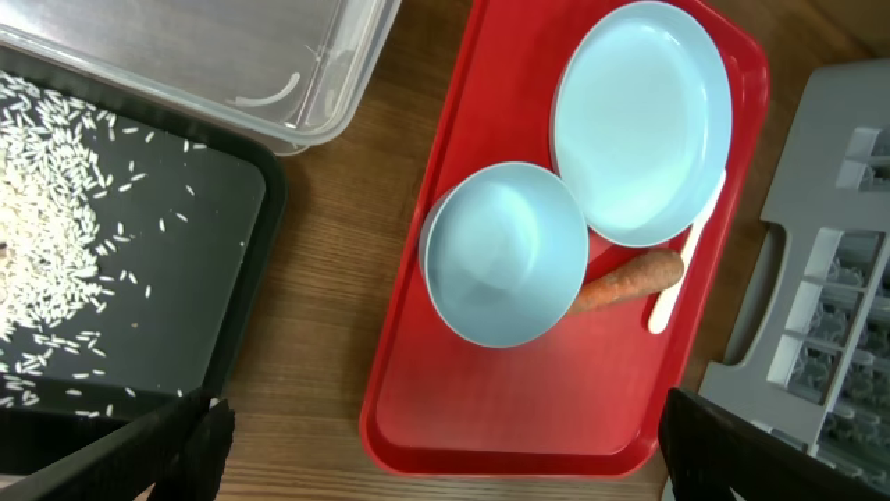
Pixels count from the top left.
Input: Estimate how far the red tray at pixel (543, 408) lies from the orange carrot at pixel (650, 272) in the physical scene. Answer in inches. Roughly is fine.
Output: approximately 6 in
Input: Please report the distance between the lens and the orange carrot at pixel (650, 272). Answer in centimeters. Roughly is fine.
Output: approximately 36 cm
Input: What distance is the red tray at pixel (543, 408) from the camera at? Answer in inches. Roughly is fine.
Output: approximately 15 in
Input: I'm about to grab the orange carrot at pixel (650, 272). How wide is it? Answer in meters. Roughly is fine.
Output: approximately 0.03 m
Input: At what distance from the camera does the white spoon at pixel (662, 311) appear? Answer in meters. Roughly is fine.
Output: approximately 0.41 m
